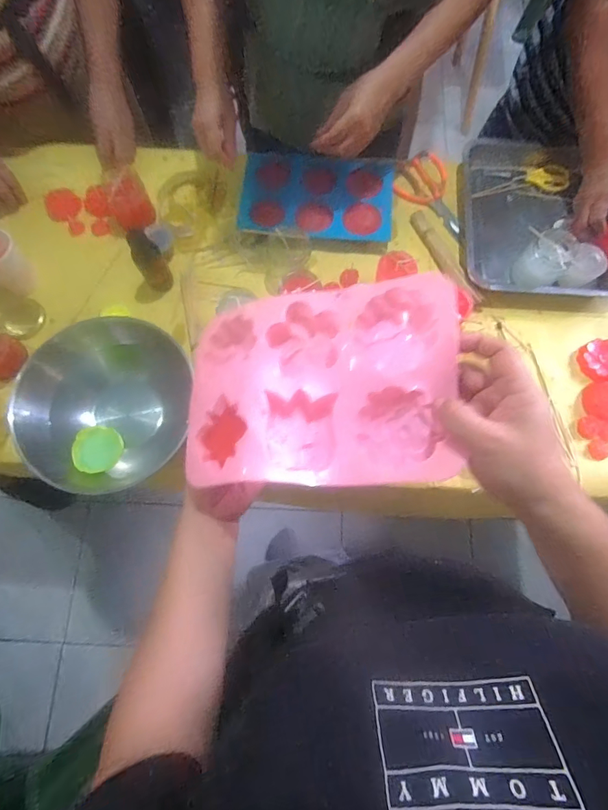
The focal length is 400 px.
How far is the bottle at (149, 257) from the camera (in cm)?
64.8
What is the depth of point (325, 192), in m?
0.694
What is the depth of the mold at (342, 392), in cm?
35.2
